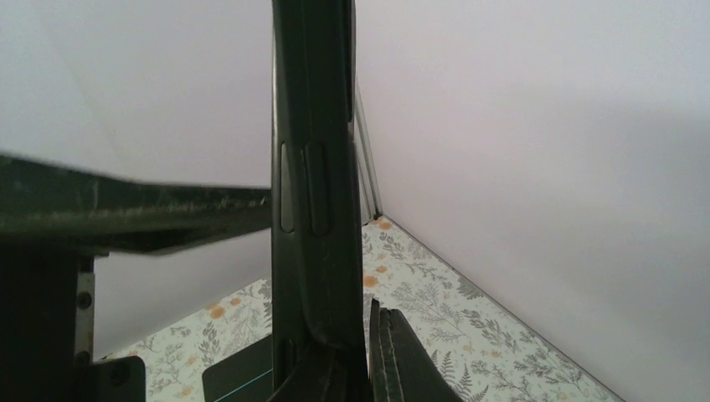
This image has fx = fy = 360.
- So how far away from us is the point at (146, 59) in this picture? Measure in centimetres.
= 56.9
- Give the depth of the point at (357, 321) relative to the camera. Measure in centimetres.
= 7.2
- whats closer to the camera the point at (508, 108) or the point at (192, 41)
= point at (508, 108)
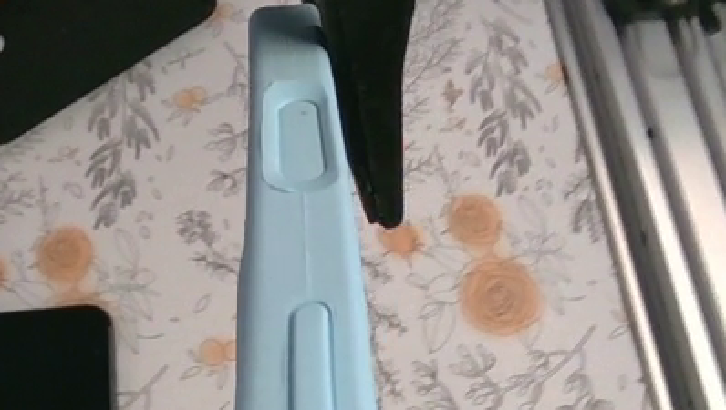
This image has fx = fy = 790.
- So how far away from us is the point at (606, 184) in this picture? Measure in centimetres.
= 42.2
- Give the depth of the point at (272, 279) relative to the camera. Measure in centimetres.
= 7.8
- whats closer to the camera the point at (61, 379) or the point at (332, 270)
= point at (332, 270)
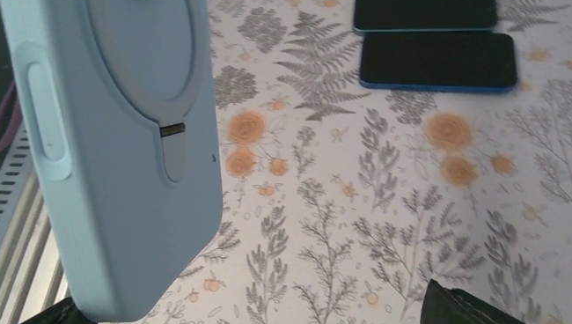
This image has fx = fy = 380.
- So how far away from us is the point at (430, 122) in this picture? Measure in centimetres.
= 37.4
- Give the depth of the point at (447, 200) relative to the camera. Measure in centimetres.
= 33.7
- whats closer to the camera the point at (468, 302) or the point at (346, 301)
= point at (468, 302)
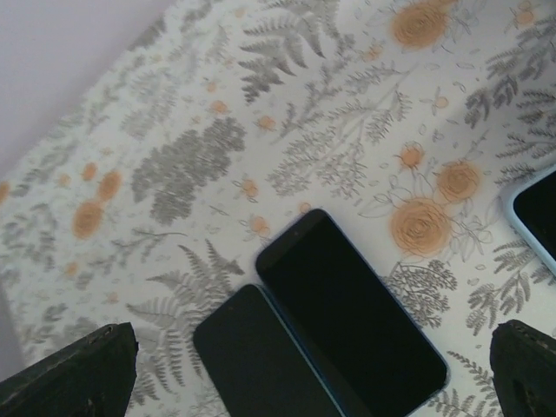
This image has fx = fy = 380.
- So how far away from us is the point at (212, 287) in this picture? Measure in centimetres.
= 31.3
- Give the depth of the point at (242, 49) relative to the camera. Measure in centimetres.
= 37.7
- whats closer to the camera the point at (219, 90) or the point at (41, 130)
= point at (219, 90)
